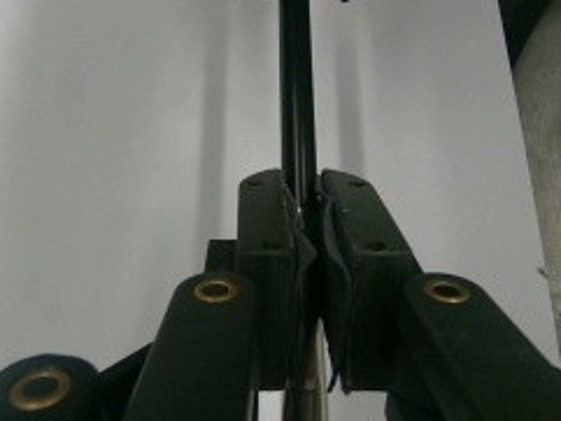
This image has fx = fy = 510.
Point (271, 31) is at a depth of 19.1 cm.
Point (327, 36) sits 19.2 cm from the camera.
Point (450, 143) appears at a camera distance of 18.1 cm.
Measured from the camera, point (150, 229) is 15.6 cm away.
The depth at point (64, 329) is 14.2 cm.
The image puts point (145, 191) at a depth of 16.1 cm.
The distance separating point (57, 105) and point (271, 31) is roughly 8.1 cm.
